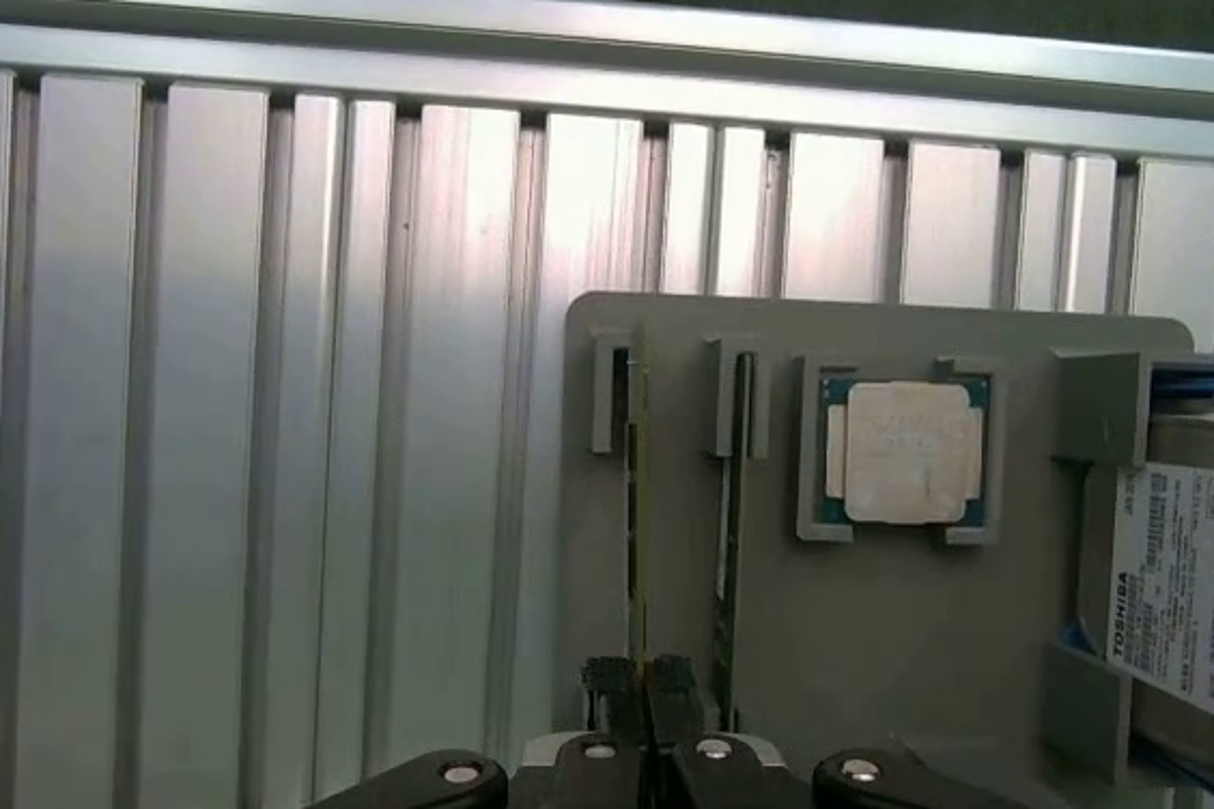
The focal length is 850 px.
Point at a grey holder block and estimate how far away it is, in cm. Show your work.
Pixel: (1088, 696)
Edges: (1081, 767), (1089, 657)
Span in the image = √((1089 − 1081)² + (767 − 657)²) = 110 px
True span ≈ 3.4 cm
Depth = focal length × true span ÷ span in the image = 850 × 3.4 ÷ 110 = 26.3 cm
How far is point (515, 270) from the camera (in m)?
0.277
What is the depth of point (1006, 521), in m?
0.275
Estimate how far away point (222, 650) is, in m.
0.273
